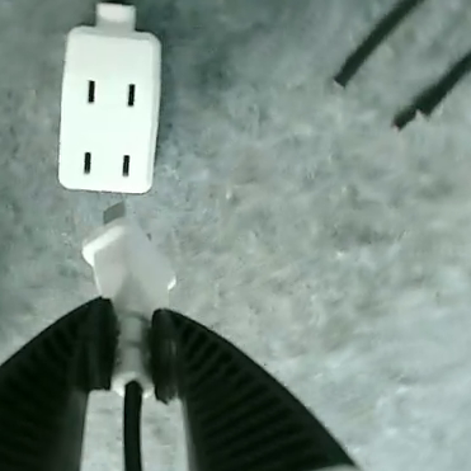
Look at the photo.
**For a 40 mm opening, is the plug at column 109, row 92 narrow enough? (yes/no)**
Yes.

